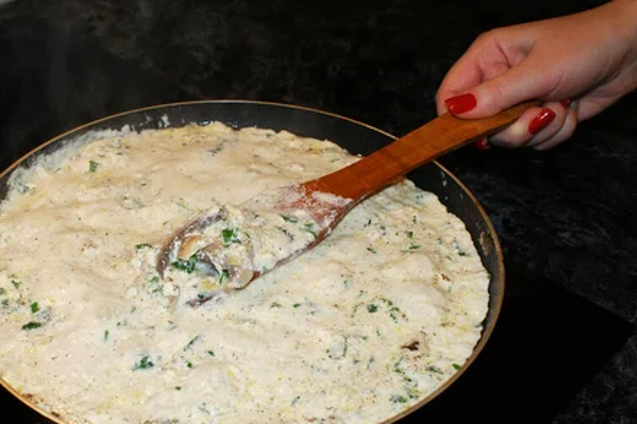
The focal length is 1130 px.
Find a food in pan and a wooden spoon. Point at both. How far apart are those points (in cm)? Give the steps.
Food in pan: at (230, 345), depth ~ 53.4 cm
Wooden spoon: at (316, 203), depth ~ 57.6 cm
Difference in the image plane ~ 8.3 cm
Depth difference = 57.6 - 53.4 = 4.2 cm
Straight-line distance = sqrt(difference in the image plane**2 + depth difference**2) = sqrt(8.3**2 + 4.2**2) = 9.3 cm
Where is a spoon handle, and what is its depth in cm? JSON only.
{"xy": [410, 154], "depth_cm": 59.3}
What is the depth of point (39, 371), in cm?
53.5
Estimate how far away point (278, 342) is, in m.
0.54
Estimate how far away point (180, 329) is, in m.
0.54
